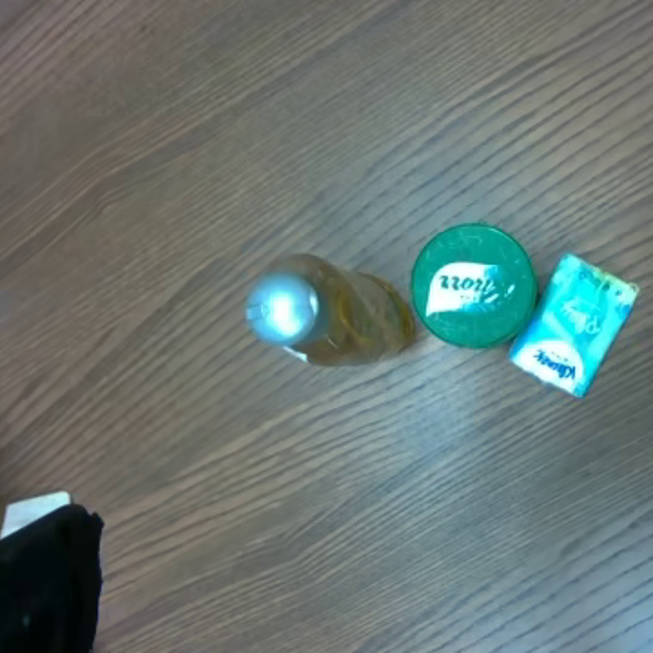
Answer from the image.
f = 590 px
(1) In the camera view, does sliding the green-lidded jar at column 474, row 280 toward the yellow bottle at column 329, row 311 mean moving it left or right?
Solution: left
(2) Going to the yellow bottle at column 329, row 311 after the green-lidded jar at column 474, row 280, would the gripper head left or right?
Solution: left
(3) To slide the teal packet at column 563, row 345 toward the centre of the photo, which side of it should you push on, left or right?
Solution: right
